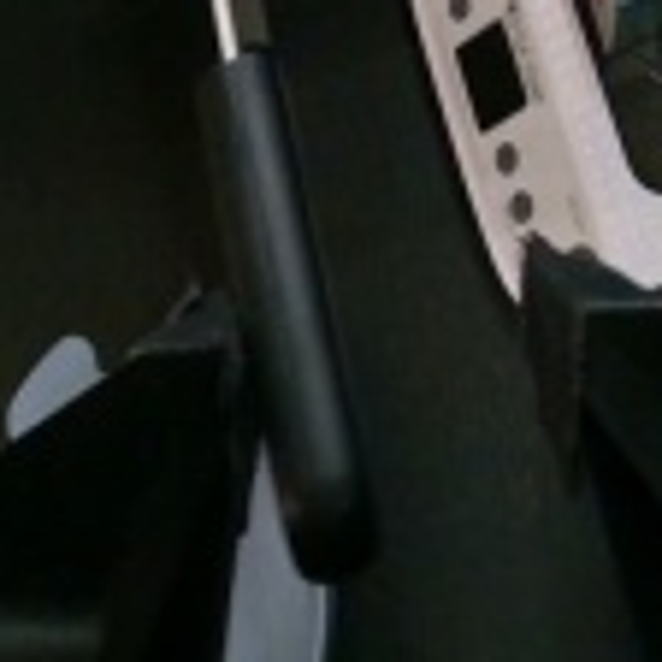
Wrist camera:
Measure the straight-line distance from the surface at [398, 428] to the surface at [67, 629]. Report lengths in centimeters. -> 29.8 centimeters
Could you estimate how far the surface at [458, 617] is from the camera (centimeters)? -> 35.9 centimeters
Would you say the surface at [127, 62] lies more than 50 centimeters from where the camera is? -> no
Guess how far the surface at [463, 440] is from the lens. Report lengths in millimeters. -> 362 millimeters
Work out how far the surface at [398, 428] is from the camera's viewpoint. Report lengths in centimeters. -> 36.8 centimeters
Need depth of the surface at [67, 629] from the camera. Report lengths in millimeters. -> 74 millimeters
